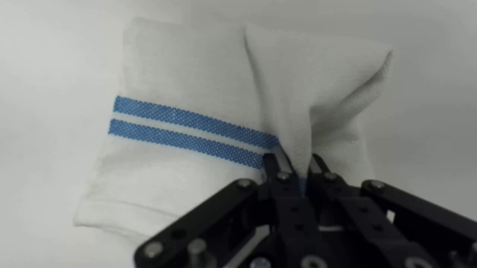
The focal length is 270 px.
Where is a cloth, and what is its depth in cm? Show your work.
Location: (232, 91)
Edges: (110, 121), (365, 157)
Span in the image = √((365 − 110)² + (157 − 121)²) = 258 px
True span ≈ 17.1 cm
Depth = focal length × true span ÷ span in the image = 270 × 17.1 ÷ 258 = 17.9 cm
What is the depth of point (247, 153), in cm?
17.9
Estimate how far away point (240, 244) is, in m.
0.118
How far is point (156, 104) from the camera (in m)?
0.185
